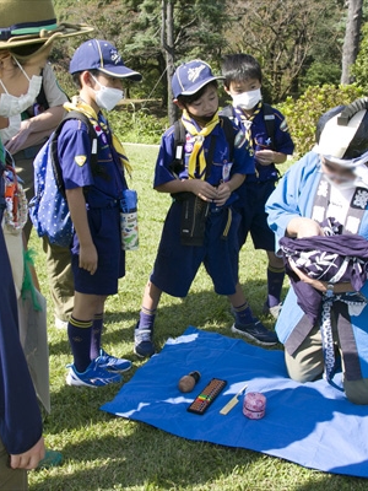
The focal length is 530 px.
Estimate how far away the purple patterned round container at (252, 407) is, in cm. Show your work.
Endpoints: (254, 391), (254, 419)
Real size ≈ 16.8 cm
Size in the image = 419 - 391 = 28 px
Distance = focal length * real size / size in the image = 530 * 16.8 / 28 = 318.0 cm
